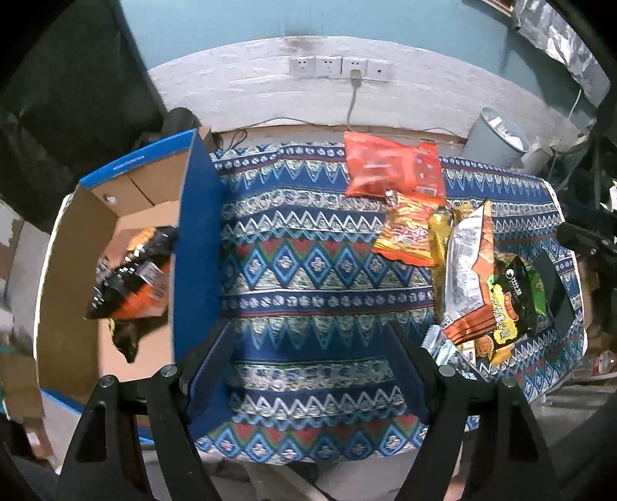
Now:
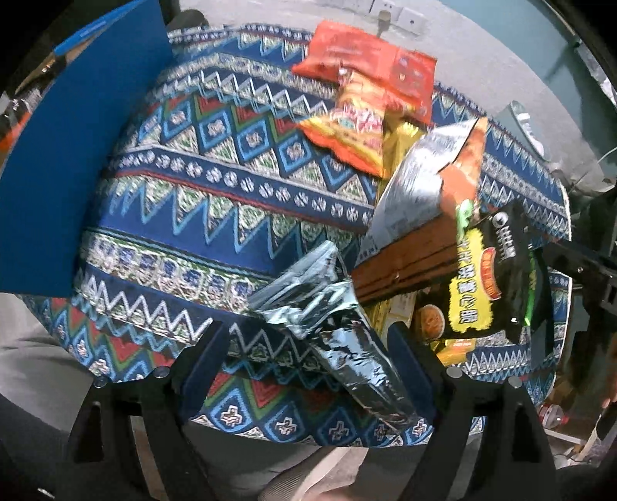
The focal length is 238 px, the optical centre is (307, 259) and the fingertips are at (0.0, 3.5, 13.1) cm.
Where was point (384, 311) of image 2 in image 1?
[460, 349]
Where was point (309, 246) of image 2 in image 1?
[405, 327]
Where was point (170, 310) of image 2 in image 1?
[336, 397]
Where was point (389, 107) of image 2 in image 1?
[428, 217]
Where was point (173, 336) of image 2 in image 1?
[343, 412]
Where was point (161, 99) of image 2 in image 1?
[248, 240]
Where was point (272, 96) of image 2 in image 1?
[342, 224]
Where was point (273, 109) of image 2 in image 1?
[347, 235]
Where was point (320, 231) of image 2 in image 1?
[408, 314]
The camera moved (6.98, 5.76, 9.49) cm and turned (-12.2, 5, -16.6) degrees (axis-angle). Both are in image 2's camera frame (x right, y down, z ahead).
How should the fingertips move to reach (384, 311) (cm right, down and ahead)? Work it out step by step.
Same point in image 1: (460, 349)
Lens distortion: too large to triangulate
Estimated depth ≈ 13.9 cm
Right of the camera ≈ 4.8 cm
Down from the camera ≈ 3.2 cm
From the fingertips = (right, down, depth) − fingertips = (4.8, 3.2, 13.9) − (0.0, 3.5, 13.1) = (4.8, -0.3, 0.8) cm
Between the fingers? maybe
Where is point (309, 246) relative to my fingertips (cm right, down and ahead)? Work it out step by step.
Same point in image 1: (405, 327)
Lens distortion: too large to triangulate
Estimated depth ≈ 17.3 cm
Right of the camera = (x − centre x) × depth ÷ focal length = (309 − 307) × 17.3 ÷ 238 = 0.1 cm
Down from the camera = (y − centre y) × depth ÷ focal length = (246 − 259) × 17.3 ÷ 238 = -0.9 cm
From the fingertips = (right, down, depth) − fingertips = (0.1, -0.9, 17.3) − (0.0, 3.5, 13.1) = (0.1, -4.4, 4.2) cm
Between the fingers? no
